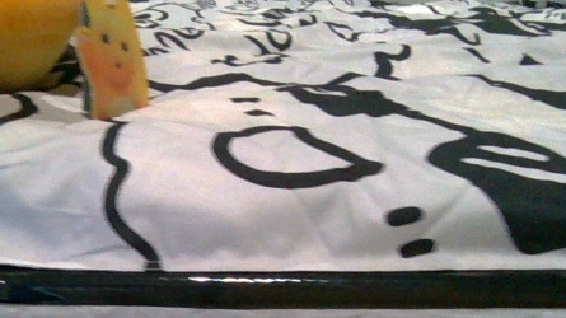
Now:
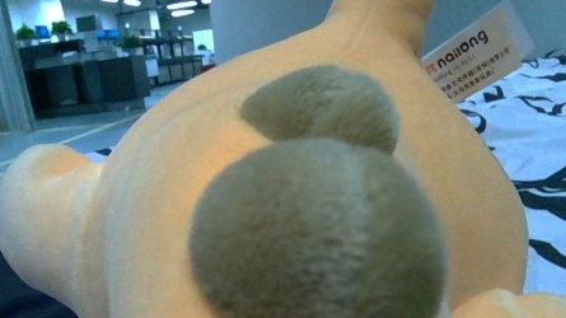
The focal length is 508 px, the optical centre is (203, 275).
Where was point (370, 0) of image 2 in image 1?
out of view
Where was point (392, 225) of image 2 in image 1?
moved
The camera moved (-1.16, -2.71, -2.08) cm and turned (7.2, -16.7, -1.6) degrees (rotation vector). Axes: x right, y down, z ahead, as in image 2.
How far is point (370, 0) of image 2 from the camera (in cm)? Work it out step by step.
Same point in image 1: out of view, so can't triangulate
Estimated depth ≈ 14.8 cm
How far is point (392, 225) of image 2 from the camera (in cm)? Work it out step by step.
Same point in image 1: it moved, so can't triangulate
Estimated depth ≈ 7.3 cm
